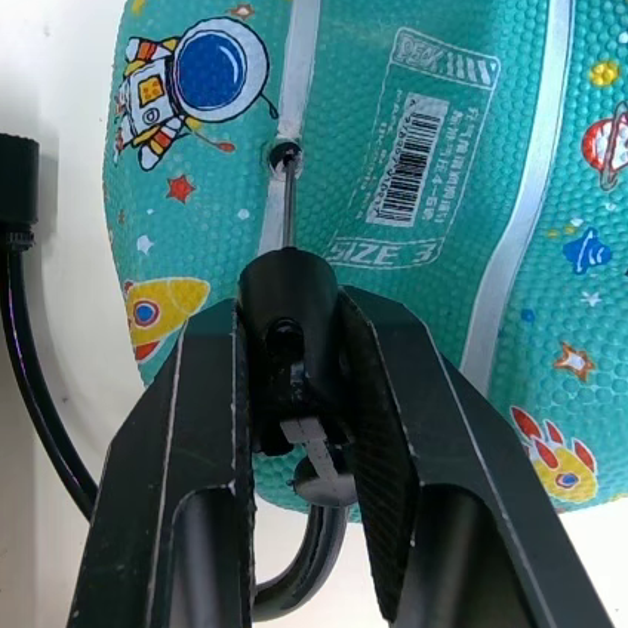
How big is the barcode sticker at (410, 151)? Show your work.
True size: about 2.8 cm
Edges: (389, 224), (426, 97)
Size in the image = sqrt((426 - 389)^2 + (224 - 97)^2) = 132 px
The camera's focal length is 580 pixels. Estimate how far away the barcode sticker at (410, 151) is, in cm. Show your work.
Depth = focal length * true size / size in the image = 580 * 2.8 / 132 = 12.3 cm
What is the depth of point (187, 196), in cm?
11.6
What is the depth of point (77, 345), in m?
0.169
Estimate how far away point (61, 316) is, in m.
0.167
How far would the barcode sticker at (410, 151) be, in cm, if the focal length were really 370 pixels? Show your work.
Depth = focal length * true size / size in the image = 370 * 2.8 / 132 = 7.8 cm
